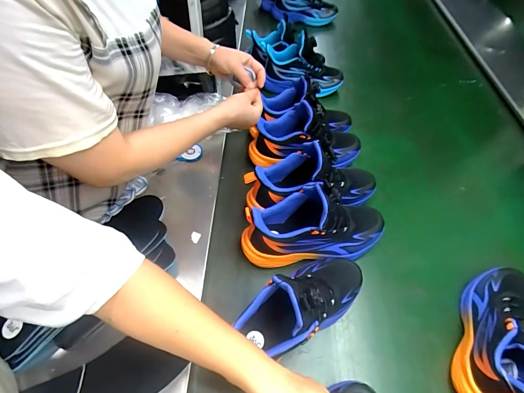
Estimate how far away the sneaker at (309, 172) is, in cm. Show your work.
Edge pixels: (243, 179), (373, 176)
True span across the line of sight: about 23.9 cm
Span in the image = sqrt((373 - 243)^2 + (179 - 176)^2) = 130 px
Focal length: about 300 px
Distance = focal length * true span / span in the image = 300 * 23.9 / 130 = 55.2 cm
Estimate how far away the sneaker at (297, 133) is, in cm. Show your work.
Edge pixels: (248, 145), (360, 147)
True span across the line of sight: about 23.2 cm
Span in the image = sqrt((360 - 248)^2 + (147 - 145)^2) = 112 px
Distance = focal length * true span / span in the image = 300 * 23.2 / 112 = 62.1 cm
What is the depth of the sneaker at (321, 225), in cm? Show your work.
Edge pixels: (240, 237), (384, 222)
True span across the line of sight: about 24.4 cm
Span in the image = sqrt((384 - 240)^2 + (237 - 222)^2) = 145 px
Distance = focal length * true span / span in the image = 300 * 24.4 / 145 = 50.5 cm
